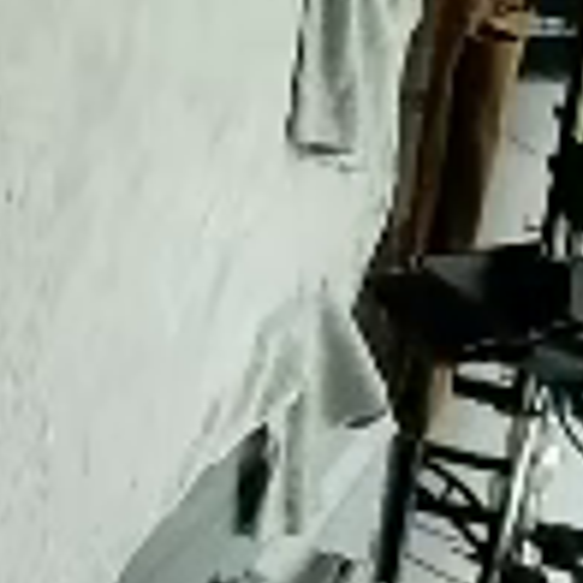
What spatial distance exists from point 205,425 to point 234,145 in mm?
109

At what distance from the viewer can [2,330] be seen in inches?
14.25

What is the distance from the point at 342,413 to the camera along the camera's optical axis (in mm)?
816

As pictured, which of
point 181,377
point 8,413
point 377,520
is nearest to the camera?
point 8,413

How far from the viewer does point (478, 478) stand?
289.2 centimetres

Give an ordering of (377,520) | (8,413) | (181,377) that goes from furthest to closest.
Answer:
(377,520), (181,377), (8,413)

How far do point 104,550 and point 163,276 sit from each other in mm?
93

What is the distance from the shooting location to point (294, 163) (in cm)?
61.8

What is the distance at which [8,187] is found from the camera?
0.353m

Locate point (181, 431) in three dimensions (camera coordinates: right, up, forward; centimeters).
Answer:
(-4.1, -5.2, 52.8)

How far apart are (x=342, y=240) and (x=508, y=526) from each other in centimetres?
210.3

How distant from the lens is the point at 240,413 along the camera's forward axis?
1.982 ft

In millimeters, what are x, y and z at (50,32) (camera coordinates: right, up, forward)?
(-59, 63, 361)

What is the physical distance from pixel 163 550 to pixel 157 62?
0.204 m

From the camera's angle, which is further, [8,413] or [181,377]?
[181,377]

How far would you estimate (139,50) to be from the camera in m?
0.420

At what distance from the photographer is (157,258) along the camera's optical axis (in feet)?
1.533

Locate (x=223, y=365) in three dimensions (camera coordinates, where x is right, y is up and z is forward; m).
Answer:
(-0.027, -0.029, 0.564)

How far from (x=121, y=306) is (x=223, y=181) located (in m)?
0.094

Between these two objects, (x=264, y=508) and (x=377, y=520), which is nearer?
(x=264, y=508)

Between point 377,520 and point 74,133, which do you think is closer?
point 74,133

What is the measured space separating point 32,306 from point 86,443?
2.77 inches

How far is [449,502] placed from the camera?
2.782 m
